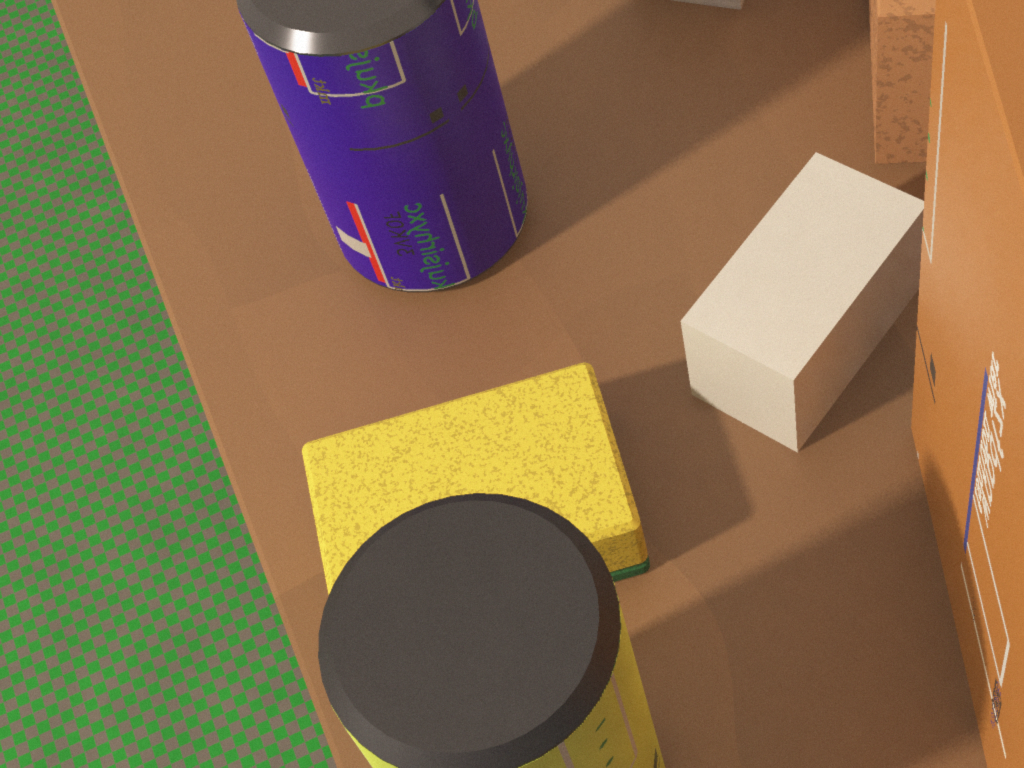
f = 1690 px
Query: Any idea how far the spot at pixel (386, 435) is from the block seen at (805, 300)?
Result: Looks like 5.0 inches.
Query: what is distance between the spot at pixel (617, 666) and the spot at pixel (958, 530)
Result: Around 4.9 inches.
Query: Depth estimate for the block seen at (805, 300), please.
Result: About 19.1 inches.
